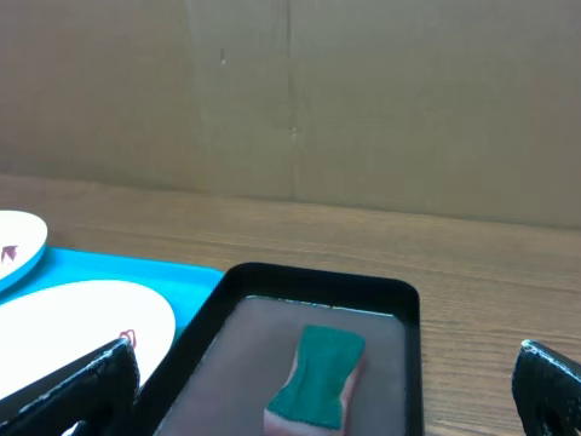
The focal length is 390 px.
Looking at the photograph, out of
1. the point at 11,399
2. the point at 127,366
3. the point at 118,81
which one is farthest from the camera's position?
the point at 118,81

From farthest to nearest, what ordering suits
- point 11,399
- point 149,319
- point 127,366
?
point 149,319 → point 127,366 → point 11,399

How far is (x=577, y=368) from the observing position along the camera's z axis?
7.1 cm

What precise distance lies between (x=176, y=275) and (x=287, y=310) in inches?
5.44

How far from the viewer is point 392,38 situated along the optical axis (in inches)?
19.86

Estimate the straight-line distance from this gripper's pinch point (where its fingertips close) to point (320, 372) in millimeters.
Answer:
210

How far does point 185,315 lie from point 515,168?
471 mm

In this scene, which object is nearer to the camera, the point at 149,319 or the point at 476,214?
the point at 149,319

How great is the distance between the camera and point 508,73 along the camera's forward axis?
0.48 metres

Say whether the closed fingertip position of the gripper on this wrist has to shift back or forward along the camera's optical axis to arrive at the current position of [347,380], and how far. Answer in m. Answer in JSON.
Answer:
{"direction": "forward", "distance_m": 0.193}

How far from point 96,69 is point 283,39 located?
0.33 m

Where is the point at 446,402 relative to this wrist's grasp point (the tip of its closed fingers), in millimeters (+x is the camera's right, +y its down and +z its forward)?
(112, 108, 198)

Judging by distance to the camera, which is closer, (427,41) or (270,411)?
(270,411)

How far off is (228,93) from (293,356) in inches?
16.52

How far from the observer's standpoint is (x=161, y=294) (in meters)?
0.43

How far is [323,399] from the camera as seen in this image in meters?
0.27

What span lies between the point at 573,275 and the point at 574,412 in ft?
1.54

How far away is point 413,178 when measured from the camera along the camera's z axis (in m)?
0.58

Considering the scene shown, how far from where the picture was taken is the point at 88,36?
63.7 cm

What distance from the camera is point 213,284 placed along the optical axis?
17.17 inches

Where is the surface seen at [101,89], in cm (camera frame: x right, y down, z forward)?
(-31.2, -21.4, 67.4)

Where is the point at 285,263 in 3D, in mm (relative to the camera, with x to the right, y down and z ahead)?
(-6, 55, 485)

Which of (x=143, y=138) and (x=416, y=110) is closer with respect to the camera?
(x=416, y=110)

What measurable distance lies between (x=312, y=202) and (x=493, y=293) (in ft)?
1.04

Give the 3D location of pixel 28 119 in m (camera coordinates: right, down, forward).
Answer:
(-0.477, -0.181, 0.754)

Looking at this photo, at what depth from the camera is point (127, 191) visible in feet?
2.34

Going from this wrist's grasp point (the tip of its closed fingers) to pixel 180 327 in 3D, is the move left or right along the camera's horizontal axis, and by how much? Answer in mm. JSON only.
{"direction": "left", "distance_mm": 110}
